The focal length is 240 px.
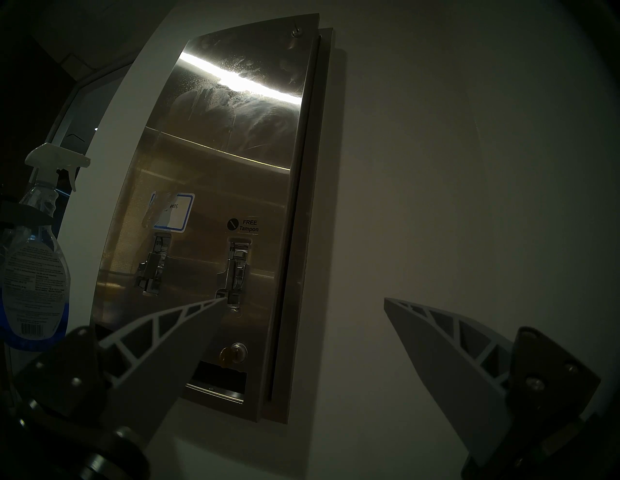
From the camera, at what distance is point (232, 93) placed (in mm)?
367

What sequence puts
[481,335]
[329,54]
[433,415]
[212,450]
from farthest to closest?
1. [329,54]
2. [212,450]
3. [433,415]
4. [481,335]

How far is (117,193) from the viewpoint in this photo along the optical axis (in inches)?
17.06

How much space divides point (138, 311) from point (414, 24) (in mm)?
748

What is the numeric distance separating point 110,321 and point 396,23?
77.5 cm

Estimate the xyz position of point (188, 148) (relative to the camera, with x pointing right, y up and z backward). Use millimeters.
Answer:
(-184, 142, -353)

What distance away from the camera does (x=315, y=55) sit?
384mm

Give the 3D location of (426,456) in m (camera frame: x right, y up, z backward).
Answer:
(0.140, -0.254, -0.218)

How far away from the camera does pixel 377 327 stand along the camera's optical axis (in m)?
0.28

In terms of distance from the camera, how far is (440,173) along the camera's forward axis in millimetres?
322

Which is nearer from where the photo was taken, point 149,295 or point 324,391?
point 324,391

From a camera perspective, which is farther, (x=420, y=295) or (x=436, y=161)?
(x=436, y=161)

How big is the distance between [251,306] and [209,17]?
0.83 meters

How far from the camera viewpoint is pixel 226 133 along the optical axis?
0.34 metres

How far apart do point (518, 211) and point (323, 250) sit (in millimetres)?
281

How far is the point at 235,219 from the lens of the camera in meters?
0.30

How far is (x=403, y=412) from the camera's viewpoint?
241 mm
